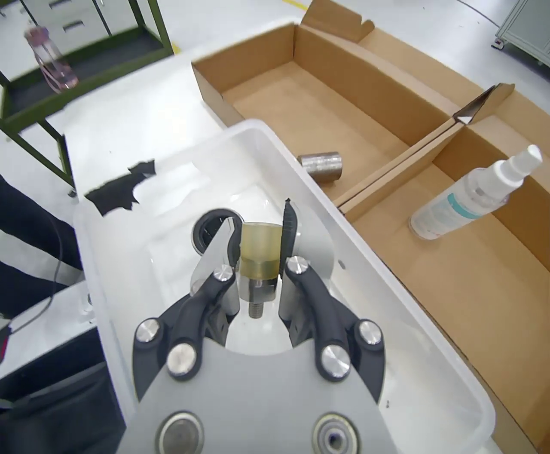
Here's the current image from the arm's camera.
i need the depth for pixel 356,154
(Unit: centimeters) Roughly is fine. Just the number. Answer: 30
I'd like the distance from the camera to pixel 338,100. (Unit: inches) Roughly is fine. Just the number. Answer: 14
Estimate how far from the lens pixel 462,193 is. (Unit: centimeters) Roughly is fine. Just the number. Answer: 17
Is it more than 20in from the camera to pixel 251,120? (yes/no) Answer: no
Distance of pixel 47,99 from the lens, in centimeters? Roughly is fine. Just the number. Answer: 63
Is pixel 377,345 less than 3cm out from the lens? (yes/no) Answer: no
